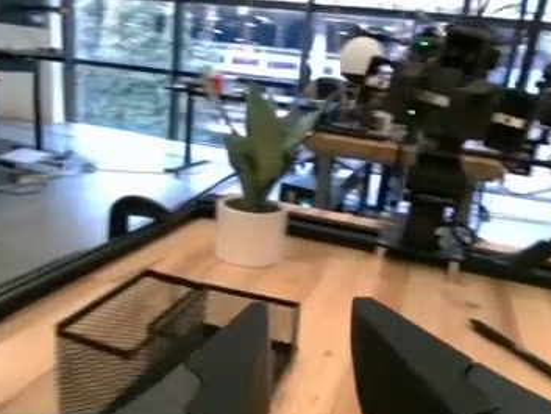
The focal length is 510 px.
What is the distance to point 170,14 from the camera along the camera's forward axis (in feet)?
14.494

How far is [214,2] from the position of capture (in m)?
4.227

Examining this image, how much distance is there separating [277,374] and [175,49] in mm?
4366

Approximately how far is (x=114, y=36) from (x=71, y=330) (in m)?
4.777

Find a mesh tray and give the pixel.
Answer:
[158, 342]

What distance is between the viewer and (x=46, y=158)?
4.214 m

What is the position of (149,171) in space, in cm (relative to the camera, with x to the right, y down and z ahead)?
(-112.3, -31.5, 449.9)

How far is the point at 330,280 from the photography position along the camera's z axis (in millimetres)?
650

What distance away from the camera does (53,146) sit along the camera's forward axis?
460.4 cm

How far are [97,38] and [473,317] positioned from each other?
476.0 cm

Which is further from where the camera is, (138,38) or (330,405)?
(138,38)

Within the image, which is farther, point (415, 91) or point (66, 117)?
point (66, 117)

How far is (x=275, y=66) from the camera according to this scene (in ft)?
13.657

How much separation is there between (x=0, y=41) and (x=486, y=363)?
4.161 m

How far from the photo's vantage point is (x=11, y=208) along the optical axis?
3296 millimetres

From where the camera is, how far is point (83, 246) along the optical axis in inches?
110.89

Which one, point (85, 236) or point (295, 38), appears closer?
point (85, 236)

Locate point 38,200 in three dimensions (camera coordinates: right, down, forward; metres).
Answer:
(-1.654, -0.042, 3.496)
